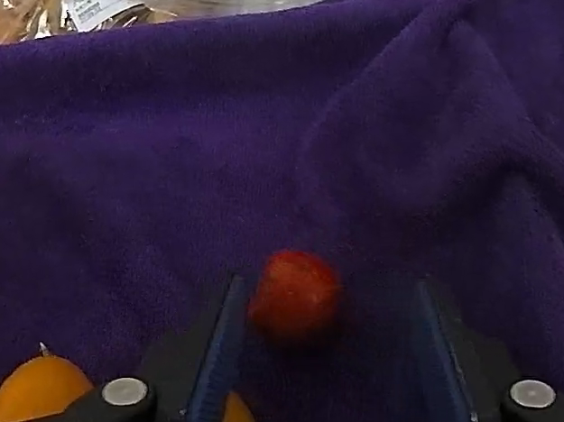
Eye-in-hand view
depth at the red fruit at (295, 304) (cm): 12
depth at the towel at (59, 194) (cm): 17
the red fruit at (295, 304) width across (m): 0.02
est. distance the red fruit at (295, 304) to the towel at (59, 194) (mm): 100
